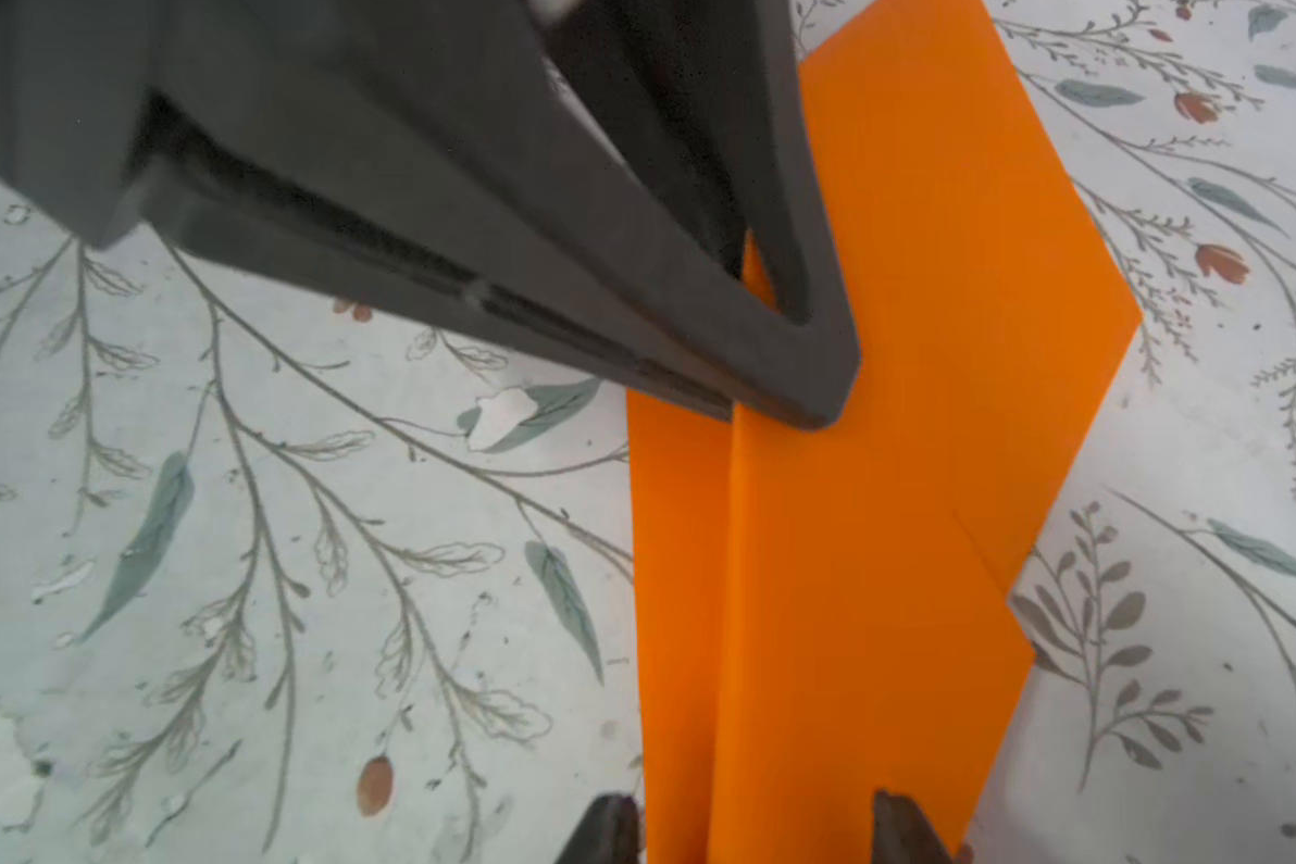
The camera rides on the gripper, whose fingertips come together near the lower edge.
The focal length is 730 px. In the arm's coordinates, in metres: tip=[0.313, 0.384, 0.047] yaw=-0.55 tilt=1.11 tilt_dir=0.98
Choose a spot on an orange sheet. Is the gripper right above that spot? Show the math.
Orange sheet: at (989, 373)
Spot straight below the gripper: (744, 846)
Gap right in the image ≈ 0.053 m
Gap up in the image ≈ 0.085 m
Image right, in the arm's axes = (cos(yaw), sin(yaw)) = (cos(-0.55), sin(-0.55)) = (0.853, -0.523)
Image up, in the arm's axes = (-sin(yaw), cos(yaw)) = (0.523, 0.853)
Move = gap right × image right + gap up × image up = 0.053 × (0.853, -0.523) + 0.085 × (0.523, 0.853) = (0.090, 0.045) m
Goal = tip + move = (0.313, 0.384) + (0.090, 0.045) = (0.403, 0.429) m
Length of the move = √(0.090² + 0.045²) = 0.101 m
Lined up (within 0.02 m)? 0.101 ≥ 0.02, so no
